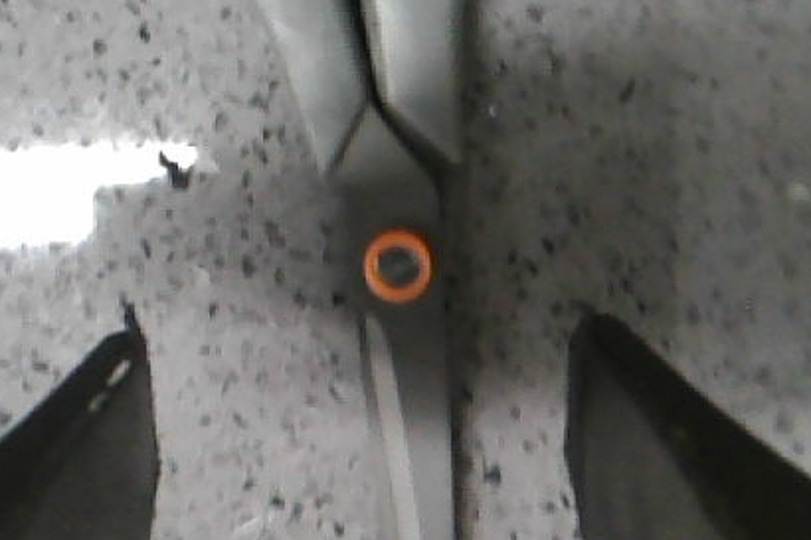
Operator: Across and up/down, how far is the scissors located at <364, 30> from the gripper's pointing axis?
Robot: 0.1 cm right, 3.4 cm up.
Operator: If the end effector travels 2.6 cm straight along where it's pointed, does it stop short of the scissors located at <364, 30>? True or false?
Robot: True.
